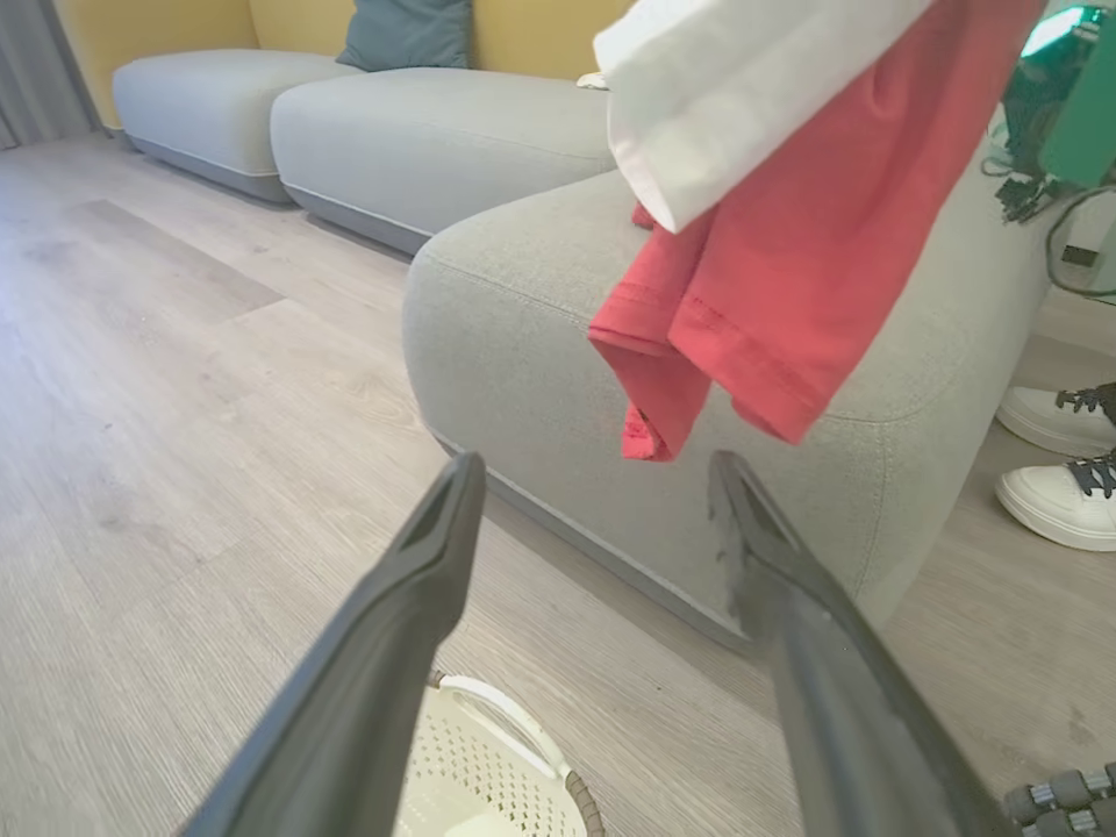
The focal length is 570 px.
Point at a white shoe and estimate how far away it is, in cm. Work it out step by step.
Location: (1067, 501)
Edge pixels: (1108, 551), (1115, 469)
Span in pixels = sqrt((1115 - 1108)^2 + (551 - 469)^2) = 82 px
True span: about 10.6 cm
Distance = focal length * true span / span in pixels = 570 * 10.6 / 82 = 73.7 cm
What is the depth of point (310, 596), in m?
0.641
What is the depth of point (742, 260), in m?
0.176
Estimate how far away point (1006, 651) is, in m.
0.601
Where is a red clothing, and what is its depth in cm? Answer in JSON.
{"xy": [748, 306], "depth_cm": 17.8}
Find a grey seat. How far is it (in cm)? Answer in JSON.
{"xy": [515, 274], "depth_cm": 52.2}
